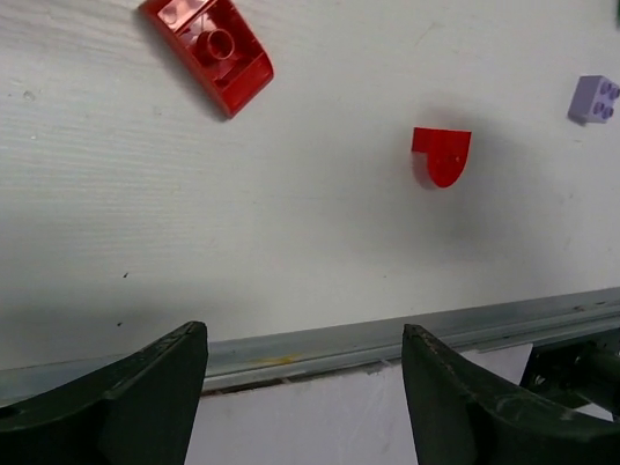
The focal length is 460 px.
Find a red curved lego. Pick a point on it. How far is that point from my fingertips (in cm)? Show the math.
Where the fingertips would meet: pixel (302, 333), depth ≈ 14.9 cm
Red curved lego: pixel (447, 147), depth ≈ 31.1 cm
Ahead = object depth - fingertip depth = 31.1 - 14.9 = 16.2 cm
Right of the fingertips ≈ 9.4 cm
Down from the fingertips ≈ -10.9 cm
Total distance = sqrt(ahead^2 + right^2 + down^2) = sqrt(16.2^2 + 9.4^2 + (-10.9)^2) = 21.7 cm
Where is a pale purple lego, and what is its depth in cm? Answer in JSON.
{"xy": [596, 95], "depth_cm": 37.5}
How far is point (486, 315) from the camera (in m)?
0.429
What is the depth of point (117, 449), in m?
0.086
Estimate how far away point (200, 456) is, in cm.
30.5
